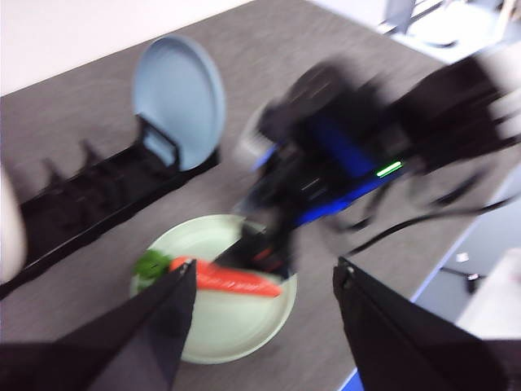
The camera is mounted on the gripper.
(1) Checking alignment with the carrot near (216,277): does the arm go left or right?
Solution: left
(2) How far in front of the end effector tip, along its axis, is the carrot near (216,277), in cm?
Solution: 30.1 centimetres
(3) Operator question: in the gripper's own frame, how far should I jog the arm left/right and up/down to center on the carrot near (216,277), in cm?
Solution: left 6.5 centimetres and down 19.2 centimetres
